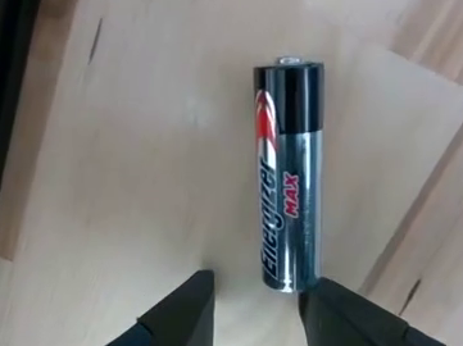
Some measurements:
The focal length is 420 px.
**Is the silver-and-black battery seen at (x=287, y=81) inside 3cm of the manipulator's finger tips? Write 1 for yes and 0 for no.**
0

